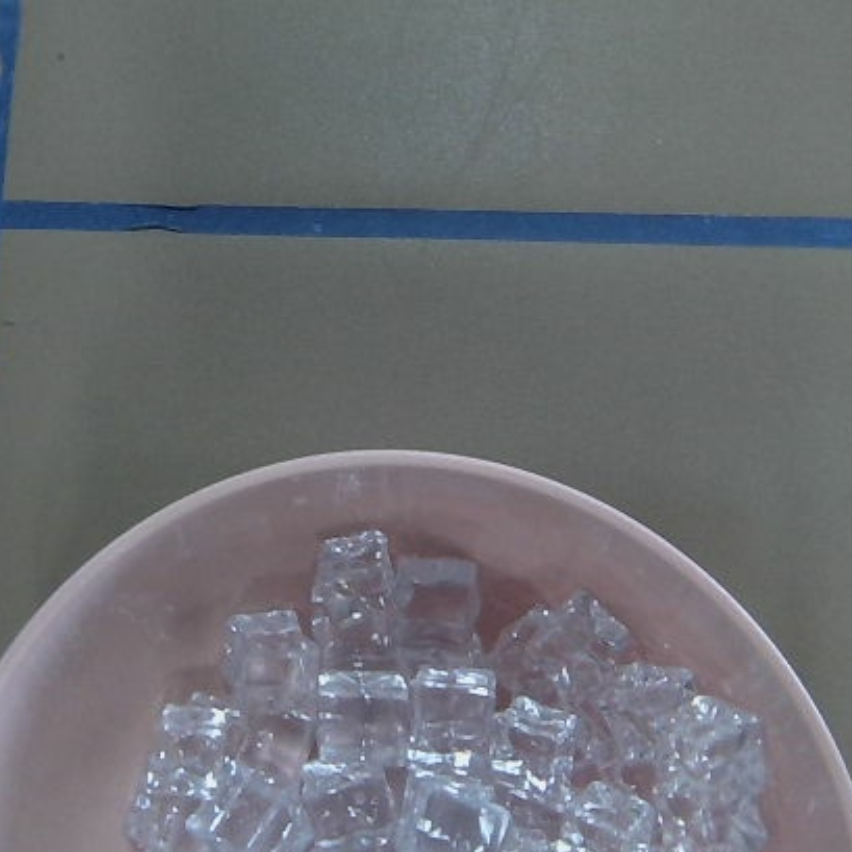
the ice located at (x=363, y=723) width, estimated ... 1.0 in
